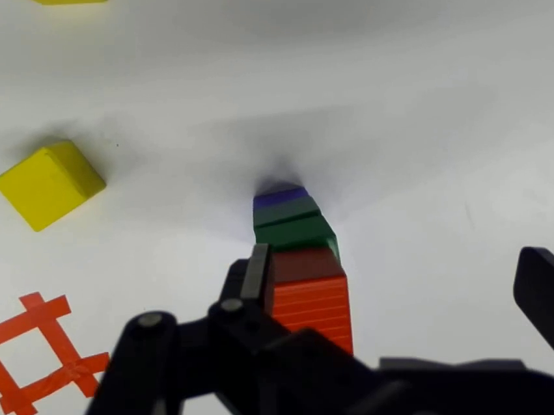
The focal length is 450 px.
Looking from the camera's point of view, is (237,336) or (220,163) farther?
(220,163)

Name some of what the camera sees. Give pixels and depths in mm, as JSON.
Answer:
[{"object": "red cube", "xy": [316, 298], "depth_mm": 217}]

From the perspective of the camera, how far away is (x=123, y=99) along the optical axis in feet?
1.274

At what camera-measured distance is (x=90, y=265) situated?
1.374 feet

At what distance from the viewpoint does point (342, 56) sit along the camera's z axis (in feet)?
1.279

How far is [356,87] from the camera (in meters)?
0.397

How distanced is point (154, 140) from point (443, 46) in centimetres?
27.1

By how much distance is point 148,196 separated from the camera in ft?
1.339

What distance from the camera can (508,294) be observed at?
454 mm

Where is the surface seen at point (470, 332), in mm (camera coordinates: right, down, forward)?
(206, 132, 461)

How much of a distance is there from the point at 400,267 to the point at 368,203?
0.248 ft

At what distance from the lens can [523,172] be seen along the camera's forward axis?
42.5 cm

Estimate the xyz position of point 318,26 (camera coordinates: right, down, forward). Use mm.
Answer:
(37, -156, 383)

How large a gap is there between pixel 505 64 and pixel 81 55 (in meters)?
0.374

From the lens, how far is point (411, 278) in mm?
443

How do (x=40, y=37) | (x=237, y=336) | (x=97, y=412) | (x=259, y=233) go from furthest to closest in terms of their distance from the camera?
(x=40, y=37), (x=259, y=233), (x=237, y=336), (x=97, y=412)

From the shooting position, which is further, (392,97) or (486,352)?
(486,352)

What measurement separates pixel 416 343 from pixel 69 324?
34.3cm
